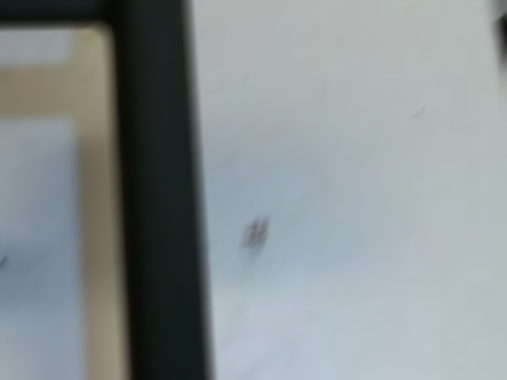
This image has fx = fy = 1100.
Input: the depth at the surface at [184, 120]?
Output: 18.1 cm.
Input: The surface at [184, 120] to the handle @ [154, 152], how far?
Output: 0.8 cm.
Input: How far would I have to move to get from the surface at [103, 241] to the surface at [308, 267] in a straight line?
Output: 5.1 cm.
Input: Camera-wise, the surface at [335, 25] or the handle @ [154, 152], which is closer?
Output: The handle @ [154, 152].
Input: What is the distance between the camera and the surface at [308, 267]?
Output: 27.5 cm.
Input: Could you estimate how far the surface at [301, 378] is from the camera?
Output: 26.9 cm.
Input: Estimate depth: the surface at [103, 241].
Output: 27.0 cm.
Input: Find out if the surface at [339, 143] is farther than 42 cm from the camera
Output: Nope.
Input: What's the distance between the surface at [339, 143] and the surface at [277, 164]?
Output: 1.7 cm.
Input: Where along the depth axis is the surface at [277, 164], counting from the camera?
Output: 27.9 cm.
